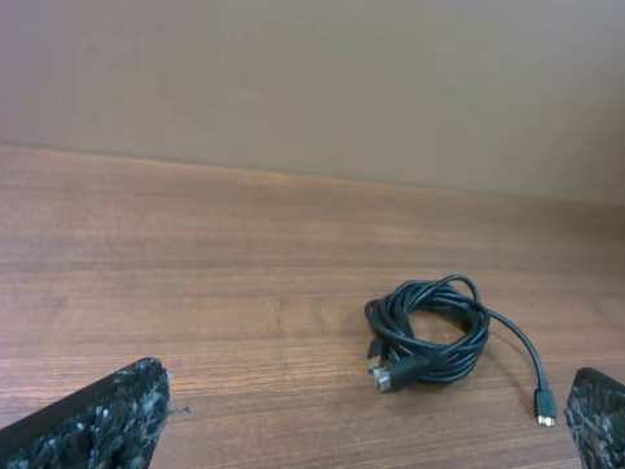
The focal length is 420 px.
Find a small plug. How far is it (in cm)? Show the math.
Location: (543, 396)
Edge pixels: (544, 388), (544, 425)
Size in the image = 425 − 388 = 37 px
Actual size ≈ 2.8 cm
Depth = focal length × actual size ÷ size in the image = 420 × 2.8 ÷ 37 = 31.8 cm
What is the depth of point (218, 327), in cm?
33.7
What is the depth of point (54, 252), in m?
0.366
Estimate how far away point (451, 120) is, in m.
0.655
